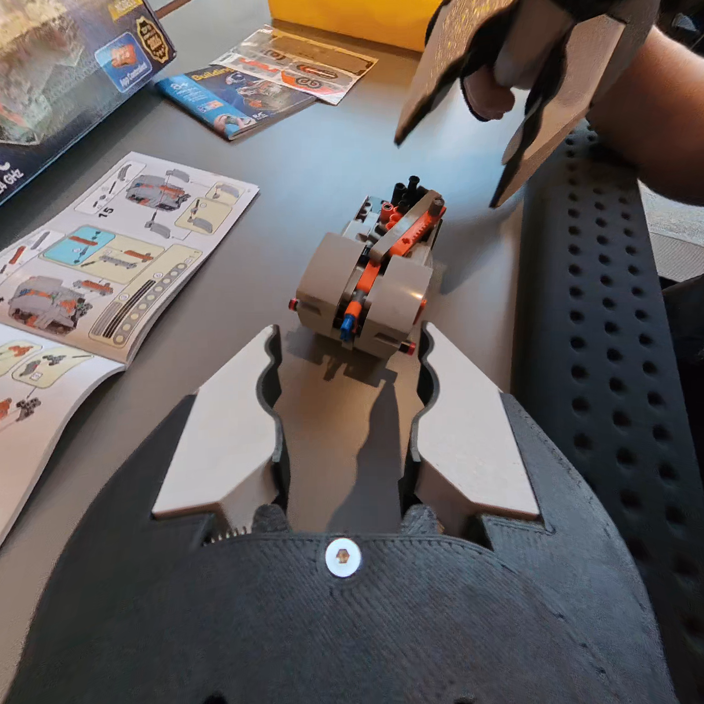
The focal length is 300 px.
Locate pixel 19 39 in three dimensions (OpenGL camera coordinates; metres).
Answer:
(-0.230, 0.217, -0.205)

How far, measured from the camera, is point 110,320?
0.606 feet

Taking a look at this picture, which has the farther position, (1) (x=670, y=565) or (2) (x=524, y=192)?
(2) (x=524, y=192)

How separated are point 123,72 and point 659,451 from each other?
0.492 metres

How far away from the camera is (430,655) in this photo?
0.040 meters

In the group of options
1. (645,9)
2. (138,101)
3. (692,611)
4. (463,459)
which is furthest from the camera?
(138,101)

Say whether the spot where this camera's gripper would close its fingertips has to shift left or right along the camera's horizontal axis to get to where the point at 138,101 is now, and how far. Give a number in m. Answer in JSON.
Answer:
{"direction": "left", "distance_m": 0.223}

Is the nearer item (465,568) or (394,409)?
(465,568)

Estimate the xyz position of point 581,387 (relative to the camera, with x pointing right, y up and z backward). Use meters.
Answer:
(0.136, -0.021, -0.176)

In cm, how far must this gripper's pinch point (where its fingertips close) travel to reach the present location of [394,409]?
6.4

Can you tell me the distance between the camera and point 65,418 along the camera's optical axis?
0.152 metres

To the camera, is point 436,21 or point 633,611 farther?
point 436,21

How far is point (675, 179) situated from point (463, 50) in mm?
282

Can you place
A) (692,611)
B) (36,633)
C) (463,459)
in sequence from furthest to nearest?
(692,611), (463,459), (36,633)

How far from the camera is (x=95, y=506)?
0.062m

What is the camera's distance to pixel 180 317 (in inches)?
7.86

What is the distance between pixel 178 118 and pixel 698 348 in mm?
495

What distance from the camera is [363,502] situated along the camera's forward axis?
0.158 m

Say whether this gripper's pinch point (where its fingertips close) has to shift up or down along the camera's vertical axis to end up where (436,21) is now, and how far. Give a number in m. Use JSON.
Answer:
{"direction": "up", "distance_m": 0.159}

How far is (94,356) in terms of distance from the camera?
0.179m

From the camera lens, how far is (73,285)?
0.195 m

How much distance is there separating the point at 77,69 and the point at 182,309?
0.729 feet

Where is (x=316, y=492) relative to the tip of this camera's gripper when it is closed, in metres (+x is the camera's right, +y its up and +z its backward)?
(-0.018, -0.090, -0.006)

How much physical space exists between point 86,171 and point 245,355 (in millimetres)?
286

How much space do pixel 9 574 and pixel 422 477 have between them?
0.198 meters

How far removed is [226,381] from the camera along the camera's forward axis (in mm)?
96

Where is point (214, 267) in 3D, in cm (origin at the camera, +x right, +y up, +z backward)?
(-10.3, 6.3, -22.1)
